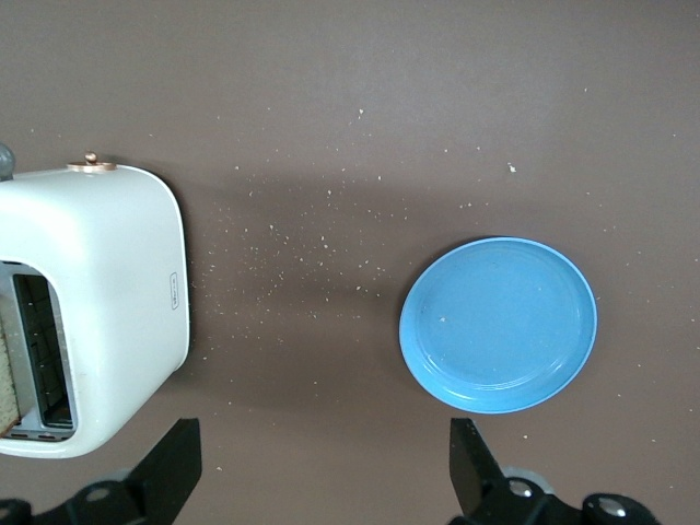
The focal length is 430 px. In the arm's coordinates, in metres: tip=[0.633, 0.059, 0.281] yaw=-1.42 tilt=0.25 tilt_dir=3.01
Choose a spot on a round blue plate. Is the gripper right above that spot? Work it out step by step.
Round blue plate: at (499, 317)
Going straight down, the gripper lands at: (362, 238)
Offset right in the image ≈ 0.143 m
Offset up in the image ≈ -0.085 m
Image right, in the arm's axes = (cos(yaw), sin(yaw)) = (cos(-1.42), sin(-1.42)) = (0.150, -0.989)
Image up, in the arm's axes = (-sin(yaw), cos(yaw)) = (0.989, 0.150)
Move = offset right × image right + offset up × image up = 0.143 × (0.150, -0.989) + (-0.085) × (0.989, 0.150) = (-0.063, -0.154) m
Goal = tip + move = (0.633, 0.059) + (-0.063, -0.154) = (0.570, -0.095) m
Length of the move = √((-0.063)² + (-0.154)²) = 0.166 m
Lined up (within 0.02 m)? 0.166 ≥ 0.02, so no
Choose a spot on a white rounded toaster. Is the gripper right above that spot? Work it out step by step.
White rounded toaster: at (95, 312)
Going straight down, the gripper lands at: (362, 238)
Offset right in the image ≈ -0.187 m
Offset up in the image ≈ -0.013 m
Image right, in the arm's axes = (cos(yaw), sin(yaw)) = (cos(-1.42), sin(-1.42)) = (0.150, -0.989)
Image up, in the arm's axes = (-sin(yaw), cos(yaw)) = (0.989, 0.150)
Move = offset right × image right + offset up × image up = -0.187 × (0.150, -0.989) + (-0.013) × (0.989, 0.150) = (-0.041, 0.183) m
Goal = tip + move = (0.633, 0.059) + (-0.041, 0.183) = (0.592, 0.242) m
Length of the move = √((-0.041)² + 0.183²) = 0.188 m
Lined up (within 0.02 m)? 0.188 ≥ 0.02, so no
